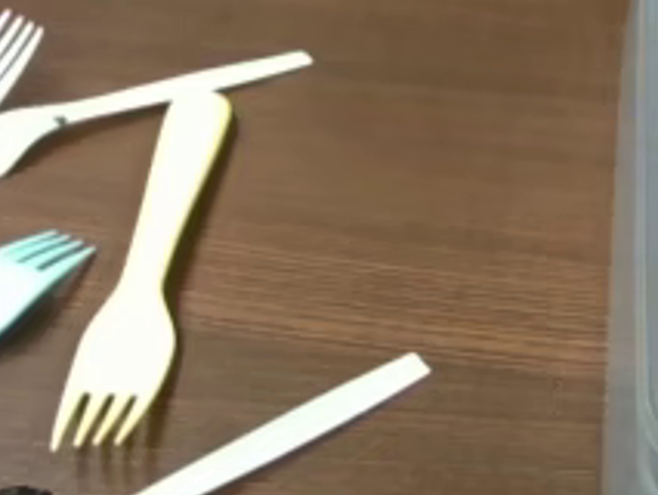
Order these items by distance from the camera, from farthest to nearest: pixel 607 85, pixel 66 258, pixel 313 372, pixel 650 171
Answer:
pixel 607 85 > pixel 66 258 > pixel 313 372 > pixel 650 171

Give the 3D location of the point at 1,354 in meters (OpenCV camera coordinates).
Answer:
(-0.089, 0.029, 0.309)

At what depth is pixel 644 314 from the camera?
190 millimetres

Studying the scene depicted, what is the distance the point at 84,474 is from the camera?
28.0cm

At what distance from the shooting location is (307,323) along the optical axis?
0.32m

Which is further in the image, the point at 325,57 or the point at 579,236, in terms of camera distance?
the point at 325,57

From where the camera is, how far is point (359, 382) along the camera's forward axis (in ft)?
0.98

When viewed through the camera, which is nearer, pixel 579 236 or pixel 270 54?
pixel 579 236

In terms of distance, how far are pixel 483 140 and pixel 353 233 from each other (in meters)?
0.07

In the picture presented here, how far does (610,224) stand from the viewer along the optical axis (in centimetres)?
34.7

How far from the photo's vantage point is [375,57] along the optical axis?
41.9cm

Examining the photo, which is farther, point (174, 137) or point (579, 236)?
point (174, 137)

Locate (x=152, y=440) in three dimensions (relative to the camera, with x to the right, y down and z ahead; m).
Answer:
(-0.045, 0.051, 0.287)

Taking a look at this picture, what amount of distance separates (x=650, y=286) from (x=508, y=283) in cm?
13.6

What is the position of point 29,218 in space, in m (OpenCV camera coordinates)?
(-0.093, -0.010, 0.350)

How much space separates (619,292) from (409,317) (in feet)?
0.22

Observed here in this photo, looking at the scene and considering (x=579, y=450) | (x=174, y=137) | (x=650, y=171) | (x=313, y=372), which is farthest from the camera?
(x=174, y=137)

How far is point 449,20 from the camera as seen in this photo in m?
0.44

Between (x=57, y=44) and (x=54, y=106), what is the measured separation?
0.04m

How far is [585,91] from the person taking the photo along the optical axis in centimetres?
40.5

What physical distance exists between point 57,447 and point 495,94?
21.2cm

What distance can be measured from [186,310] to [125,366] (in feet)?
0.10

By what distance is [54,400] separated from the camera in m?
0.30
